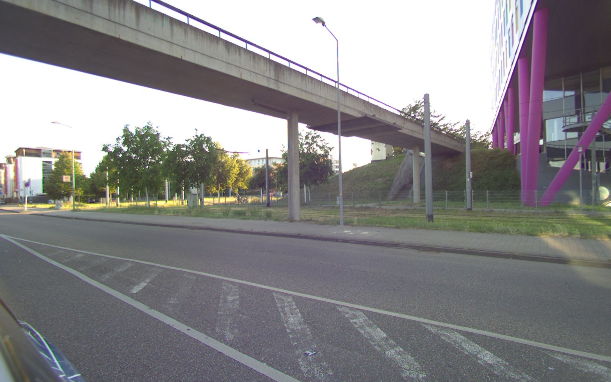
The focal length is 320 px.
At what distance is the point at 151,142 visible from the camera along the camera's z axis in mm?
26987

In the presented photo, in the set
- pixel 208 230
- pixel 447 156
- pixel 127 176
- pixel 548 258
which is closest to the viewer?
pixel 548 258

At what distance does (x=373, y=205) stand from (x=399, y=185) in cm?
1030

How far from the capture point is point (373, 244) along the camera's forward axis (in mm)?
9958

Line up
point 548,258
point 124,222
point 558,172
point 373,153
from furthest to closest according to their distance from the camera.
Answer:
point 373,153 > point 558,172 > point 124,222 > point 548,258

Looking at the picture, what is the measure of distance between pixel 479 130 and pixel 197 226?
6499 centimetres

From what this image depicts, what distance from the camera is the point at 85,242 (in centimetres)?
1052

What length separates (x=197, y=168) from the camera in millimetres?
24527

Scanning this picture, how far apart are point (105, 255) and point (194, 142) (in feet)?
54.0

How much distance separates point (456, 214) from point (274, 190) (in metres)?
25.0

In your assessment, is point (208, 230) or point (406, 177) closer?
point (208, 230)

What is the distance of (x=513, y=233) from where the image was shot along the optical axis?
421 inches

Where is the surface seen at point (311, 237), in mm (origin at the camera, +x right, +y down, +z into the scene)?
(204, 1602, 11388)

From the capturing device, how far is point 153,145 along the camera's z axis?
90.0 feet

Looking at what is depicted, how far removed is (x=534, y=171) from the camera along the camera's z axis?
2321cm

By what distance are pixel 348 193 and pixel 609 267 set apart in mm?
34294

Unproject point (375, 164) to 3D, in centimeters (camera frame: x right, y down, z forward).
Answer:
(1006, -376, 4582)

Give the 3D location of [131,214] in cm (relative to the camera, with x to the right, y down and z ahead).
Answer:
(-1334, 179, 2426)

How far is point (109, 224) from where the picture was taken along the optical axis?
1818 centimetres

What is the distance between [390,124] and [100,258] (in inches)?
738

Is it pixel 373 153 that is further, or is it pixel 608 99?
pixel 373 153

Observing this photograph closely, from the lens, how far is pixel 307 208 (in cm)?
3068

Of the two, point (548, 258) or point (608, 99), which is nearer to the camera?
point (548, 258)
